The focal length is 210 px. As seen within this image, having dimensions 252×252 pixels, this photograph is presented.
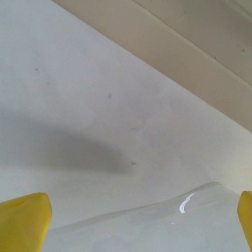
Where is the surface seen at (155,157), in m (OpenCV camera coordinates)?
(0.016, 0.017, 0.107)

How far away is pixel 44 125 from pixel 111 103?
3.8 cm

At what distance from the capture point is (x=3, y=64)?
4.00 inches

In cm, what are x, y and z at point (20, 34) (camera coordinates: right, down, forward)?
(-4.7, -4.1, 9.6)

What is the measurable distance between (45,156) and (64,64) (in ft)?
0.165

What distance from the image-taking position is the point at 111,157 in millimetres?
110

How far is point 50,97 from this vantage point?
10.4 cm

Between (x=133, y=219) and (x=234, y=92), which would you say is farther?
(x=133, y=219)

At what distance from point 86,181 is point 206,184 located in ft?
0.215

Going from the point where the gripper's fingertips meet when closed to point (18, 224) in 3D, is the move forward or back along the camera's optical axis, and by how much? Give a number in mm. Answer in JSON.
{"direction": "back", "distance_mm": 18}

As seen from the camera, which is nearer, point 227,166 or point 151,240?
point 227,166

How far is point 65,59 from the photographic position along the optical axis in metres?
0.097

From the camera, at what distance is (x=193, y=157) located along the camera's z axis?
0.341ft

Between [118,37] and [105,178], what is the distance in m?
0.073

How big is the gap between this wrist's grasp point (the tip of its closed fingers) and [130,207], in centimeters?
2.9

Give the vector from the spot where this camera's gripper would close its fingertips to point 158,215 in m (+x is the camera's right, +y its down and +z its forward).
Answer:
(0.011, 0.017, 0.025)

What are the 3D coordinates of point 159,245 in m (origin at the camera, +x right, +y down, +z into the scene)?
(0.021, 0.074, 0.125)

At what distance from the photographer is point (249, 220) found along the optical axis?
83 mm

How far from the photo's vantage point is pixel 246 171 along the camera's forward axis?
10.3cm

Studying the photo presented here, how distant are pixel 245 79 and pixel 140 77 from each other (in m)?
0.048

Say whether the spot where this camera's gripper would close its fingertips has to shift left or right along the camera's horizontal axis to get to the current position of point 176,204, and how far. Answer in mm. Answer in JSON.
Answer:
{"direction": "right", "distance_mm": 20}

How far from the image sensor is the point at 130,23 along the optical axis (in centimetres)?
8.8

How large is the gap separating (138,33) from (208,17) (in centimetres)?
3.0

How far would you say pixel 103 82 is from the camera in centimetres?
9.8
